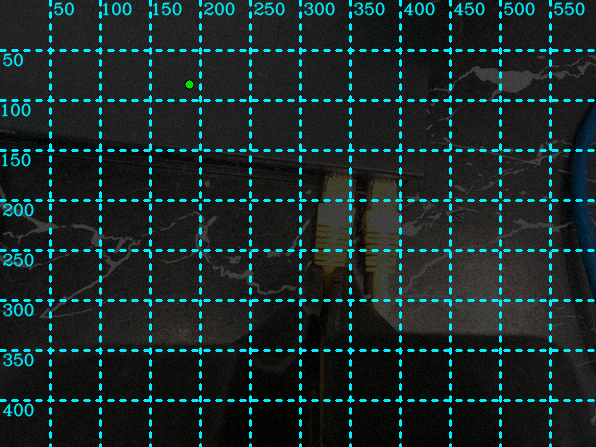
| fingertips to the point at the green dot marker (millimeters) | 83 |
